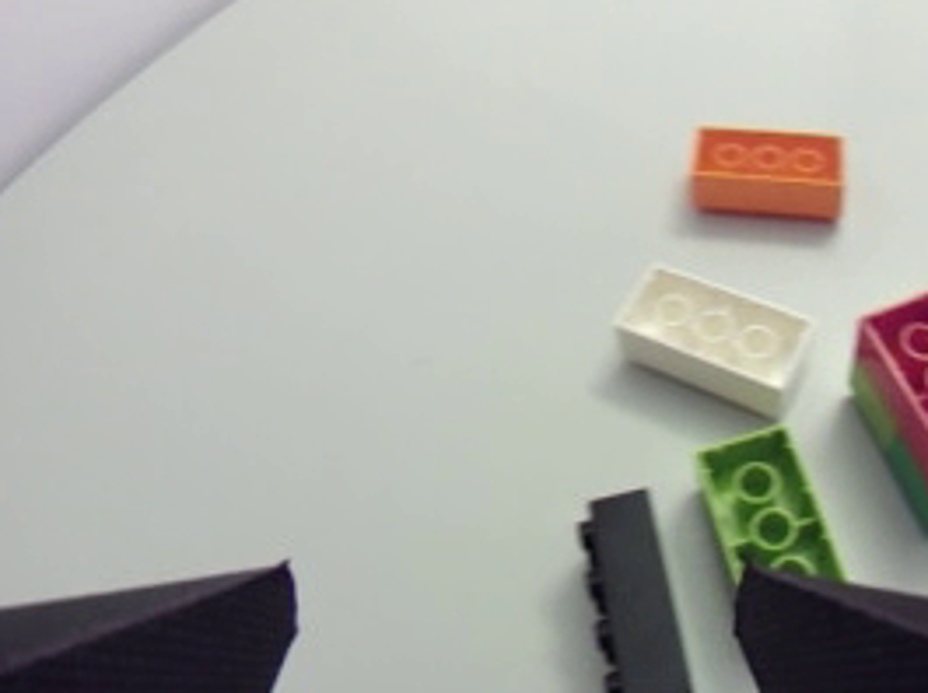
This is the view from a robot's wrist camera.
[request] Horizontal centring check: should the orange brick near (x=768, y=173) move left or right, with the camera held still?
[reply] left
[request] With the green brick near (x=768, y=523) as the reference, is the orange brick near (x=768, y=173) down or up on screen?
[reply] up
[request] For reaching the orange brick near (x=768, y=173), does the small white brick near (x=705, y=334) go up or down in the picture?
[reply] up
[request] If we moved the small white brick near (x=705, y=334) instead of the camera, which way sideways would it need to go to be horizontally centred in the photo?
[reply] left
